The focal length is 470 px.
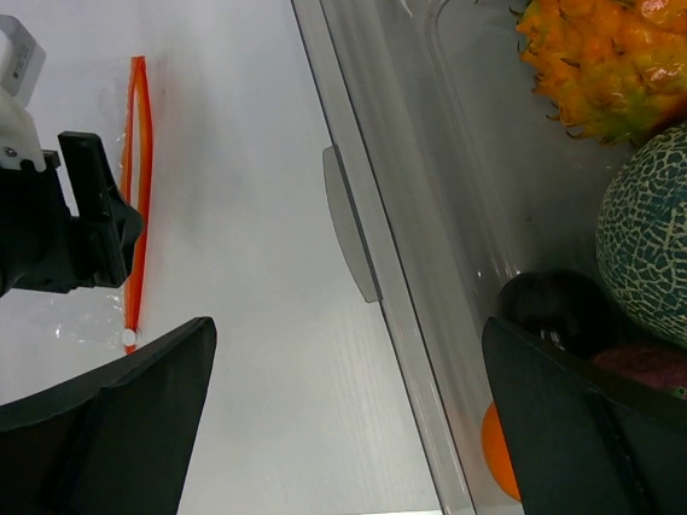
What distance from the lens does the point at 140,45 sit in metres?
0.433

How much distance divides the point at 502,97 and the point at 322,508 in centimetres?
33.2

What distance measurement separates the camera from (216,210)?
0.402 m

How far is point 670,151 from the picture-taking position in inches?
7.64

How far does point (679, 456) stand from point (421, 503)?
1.033 ft

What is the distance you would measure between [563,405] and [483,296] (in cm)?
23.1

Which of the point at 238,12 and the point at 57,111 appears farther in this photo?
the point at 57,111

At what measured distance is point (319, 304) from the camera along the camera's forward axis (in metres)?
0.366

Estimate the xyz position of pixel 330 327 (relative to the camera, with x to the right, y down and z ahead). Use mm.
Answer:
(-10, 54, 362)

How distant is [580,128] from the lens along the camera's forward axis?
0.919 feet

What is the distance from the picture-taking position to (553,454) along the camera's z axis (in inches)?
3.83

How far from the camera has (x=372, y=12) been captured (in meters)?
0.349

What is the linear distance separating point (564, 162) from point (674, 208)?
0.407 feet

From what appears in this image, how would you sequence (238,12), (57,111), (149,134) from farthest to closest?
(57,111), (149,134), (238,12)

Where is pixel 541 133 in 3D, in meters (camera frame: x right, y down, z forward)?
(0.128, -0.081, 0.304)

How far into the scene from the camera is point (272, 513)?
0.382 meters

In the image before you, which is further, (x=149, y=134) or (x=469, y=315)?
(x=149, y=134)

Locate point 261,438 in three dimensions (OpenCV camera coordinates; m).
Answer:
(-0.067, 0.149, 0.386)

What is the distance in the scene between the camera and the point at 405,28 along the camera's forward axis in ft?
1.114

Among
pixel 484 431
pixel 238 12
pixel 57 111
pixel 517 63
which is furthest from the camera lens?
pixel 57 111

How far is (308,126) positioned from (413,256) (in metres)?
0.131

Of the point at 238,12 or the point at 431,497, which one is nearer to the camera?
the point at 431,497

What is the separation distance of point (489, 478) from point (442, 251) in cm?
14.8
